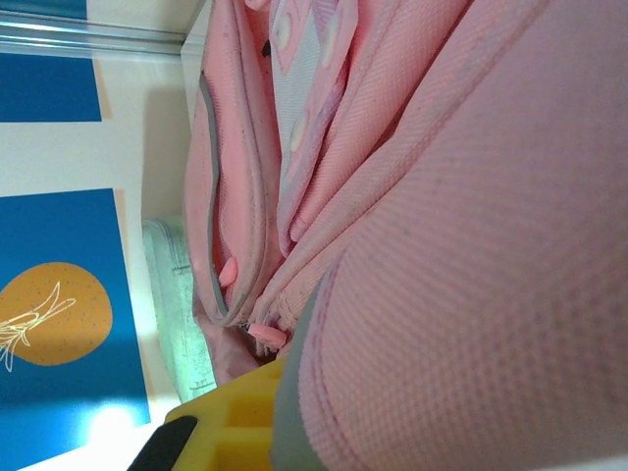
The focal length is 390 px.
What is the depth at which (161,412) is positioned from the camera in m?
0.68

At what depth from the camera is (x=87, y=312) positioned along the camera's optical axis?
2.042ft

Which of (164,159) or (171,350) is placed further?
(164,159)

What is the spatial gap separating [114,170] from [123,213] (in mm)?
73

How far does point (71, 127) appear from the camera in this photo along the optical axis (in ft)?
1.98

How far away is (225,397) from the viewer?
0.228 feet

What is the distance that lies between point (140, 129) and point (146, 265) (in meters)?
0.23

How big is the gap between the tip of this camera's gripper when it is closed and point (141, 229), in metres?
0.64

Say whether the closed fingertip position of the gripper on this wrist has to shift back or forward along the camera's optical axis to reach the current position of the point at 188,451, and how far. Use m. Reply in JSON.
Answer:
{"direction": "back", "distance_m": 0.039}

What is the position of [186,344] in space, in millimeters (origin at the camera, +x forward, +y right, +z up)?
(474, -153, -137)

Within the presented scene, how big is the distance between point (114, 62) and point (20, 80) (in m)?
0.14

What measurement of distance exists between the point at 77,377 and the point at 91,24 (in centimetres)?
55.6

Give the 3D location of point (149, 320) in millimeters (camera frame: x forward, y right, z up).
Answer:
(669, -282, -151)

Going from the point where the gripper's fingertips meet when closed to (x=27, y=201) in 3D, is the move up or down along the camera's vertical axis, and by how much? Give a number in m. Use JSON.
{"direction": "up", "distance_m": 0.083}

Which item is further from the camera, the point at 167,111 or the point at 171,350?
the point at 167,111

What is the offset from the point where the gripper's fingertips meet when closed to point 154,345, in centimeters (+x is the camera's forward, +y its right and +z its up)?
(58.0, -27.7, -16.3)

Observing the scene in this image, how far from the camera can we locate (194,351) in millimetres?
475

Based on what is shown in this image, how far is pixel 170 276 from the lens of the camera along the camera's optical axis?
0.47 m

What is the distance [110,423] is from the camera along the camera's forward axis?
2.106ft

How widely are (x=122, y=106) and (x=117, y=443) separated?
0.57 meters

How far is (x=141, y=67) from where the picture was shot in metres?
0.65

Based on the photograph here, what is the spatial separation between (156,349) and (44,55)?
50.5 cm

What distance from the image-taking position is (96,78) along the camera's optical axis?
0.62 meters

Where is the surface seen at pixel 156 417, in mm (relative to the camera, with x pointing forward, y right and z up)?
(678, -274, -327)
